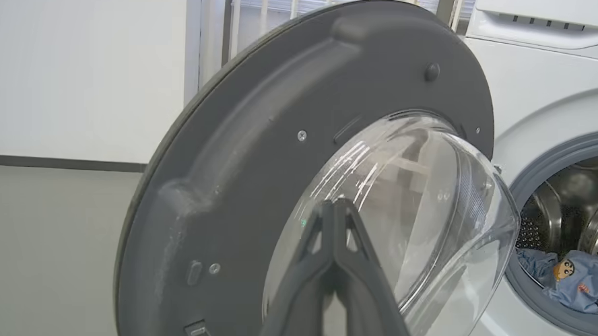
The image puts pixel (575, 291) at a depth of 19.4 inches.
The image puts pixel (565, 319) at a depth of 18.5 inches.
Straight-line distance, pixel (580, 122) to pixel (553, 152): 2.0 inches.
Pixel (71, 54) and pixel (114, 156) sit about 15.3 inches from each other.
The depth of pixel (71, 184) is 50.5 inches.
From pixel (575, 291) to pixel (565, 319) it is 2.3 inches.
